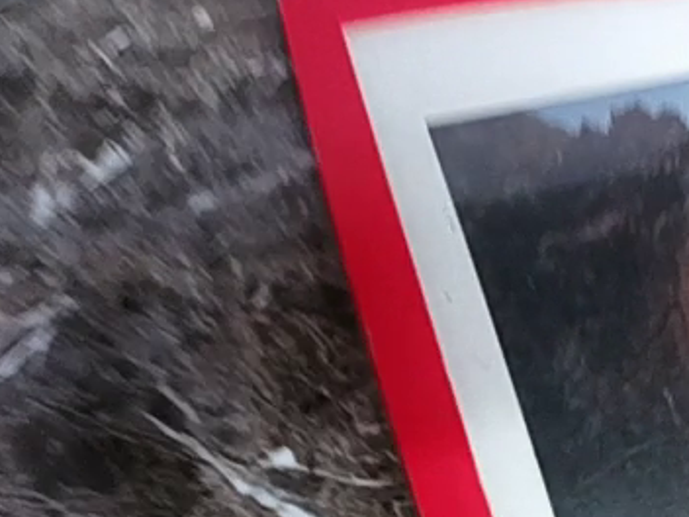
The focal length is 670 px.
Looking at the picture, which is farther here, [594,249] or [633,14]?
[633,14]

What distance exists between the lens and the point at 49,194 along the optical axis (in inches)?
9.35

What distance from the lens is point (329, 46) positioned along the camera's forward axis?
245mm

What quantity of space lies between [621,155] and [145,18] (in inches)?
7.85

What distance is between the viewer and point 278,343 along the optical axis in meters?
0.23

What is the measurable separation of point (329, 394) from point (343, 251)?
48 mm

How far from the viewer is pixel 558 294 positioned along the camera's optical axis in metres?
0.22

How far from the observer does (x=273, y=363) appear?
22.3cm

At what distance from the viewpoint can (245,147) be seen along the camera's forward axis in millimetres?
245

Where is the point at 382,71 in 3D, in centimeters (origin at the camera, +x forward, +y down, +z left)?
(24.2, -6.9, -1.4)

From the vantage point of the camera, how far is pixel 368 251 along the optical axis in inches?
8.77

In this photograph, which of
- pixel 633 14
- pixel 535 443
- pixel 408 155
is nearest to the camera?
pixel 535 443

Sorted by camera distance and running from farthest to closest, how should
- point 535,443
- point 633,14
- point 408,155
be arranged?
point 633,14 > point 408,155 > point 535,443

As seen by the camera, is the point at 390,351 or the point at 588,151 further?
the point at 588,151

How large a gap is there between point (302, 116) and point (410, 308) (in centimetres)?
8.4

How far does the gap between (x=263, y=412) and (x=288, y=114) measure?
10.9cm

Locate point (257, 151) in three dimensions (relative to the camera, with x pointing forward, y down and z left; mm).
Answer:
(244, -39, 32)

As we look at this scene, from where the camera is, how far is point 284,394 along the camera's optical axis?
0.22 meters

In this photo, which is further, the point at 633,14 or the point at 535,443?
the point at 633,14

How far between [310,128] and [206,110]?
0.04 metres

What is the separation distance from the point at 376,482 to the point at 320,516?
2.2 centimetres

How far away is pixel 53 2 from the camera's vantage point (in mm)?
263

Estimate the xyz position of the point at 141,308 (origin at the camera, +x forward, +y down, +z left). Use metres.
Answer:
(0.227, 0.017, 0.070)
